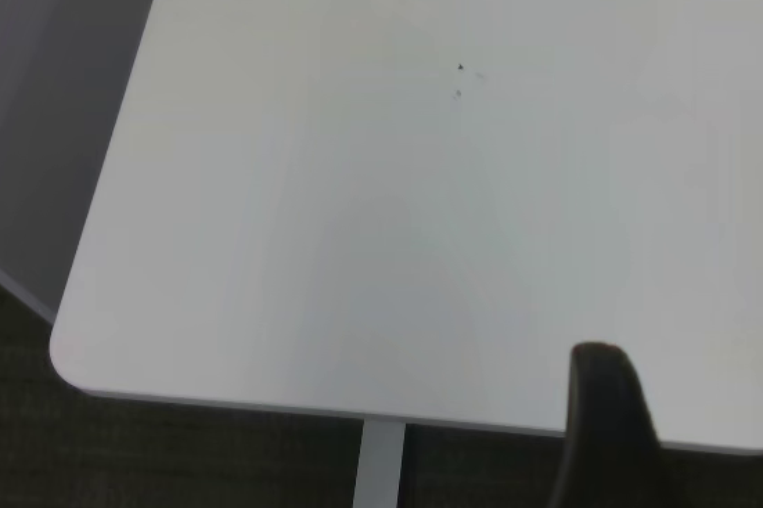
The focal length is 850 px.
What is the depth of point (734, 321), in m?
0.486
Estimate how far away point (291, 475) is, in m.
1.171
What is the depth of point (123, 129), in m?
0.544
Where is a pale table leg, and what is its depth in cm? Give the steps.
Position in the image: (375, 497)
Opposite edges: (357, 475), (399, 480)
Apparent span = sqrt((399 - 357)^2 + (480 - 475)^2) = 42 px
Actual span: about 5.7 cm
Distance = focal length * actual span / apparent span = 850 * 5.7 / 42 = 115.4 cm
